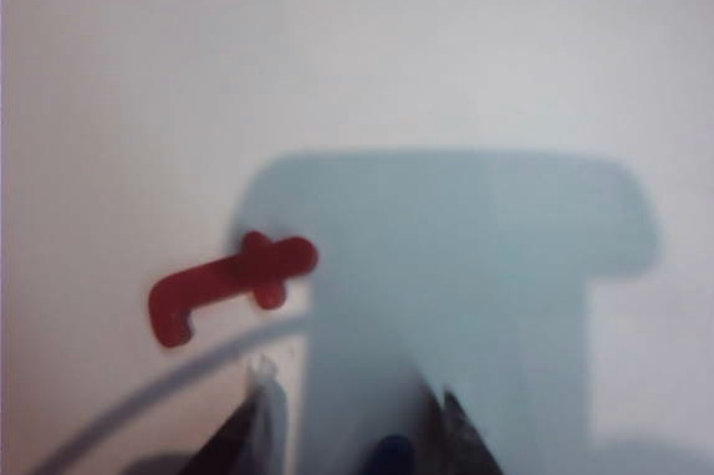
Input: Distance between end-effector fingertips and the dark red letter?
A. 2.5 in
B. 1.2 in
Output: B.
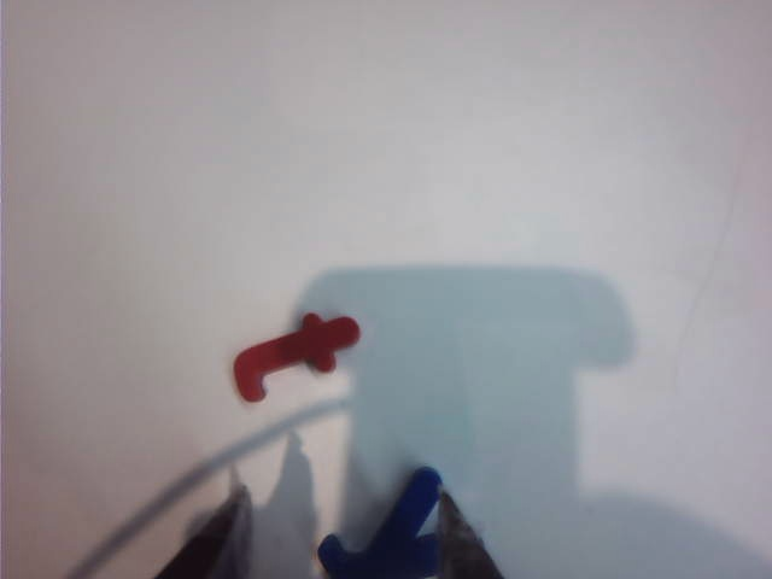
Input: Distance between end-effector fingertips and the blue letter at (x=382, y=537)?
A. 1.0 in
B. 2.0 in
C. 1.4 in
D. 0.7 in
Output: C.
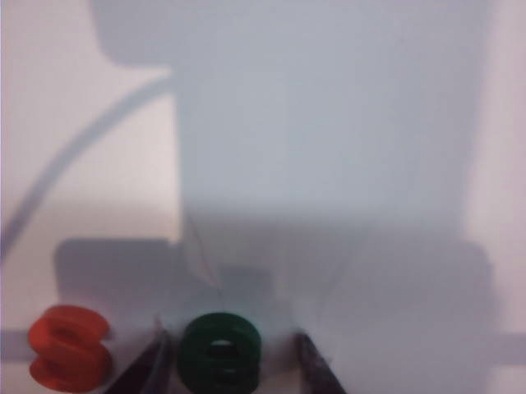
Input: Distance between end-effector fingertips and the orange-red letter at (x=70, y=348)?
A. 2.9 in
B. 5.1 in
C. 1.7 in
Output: C.
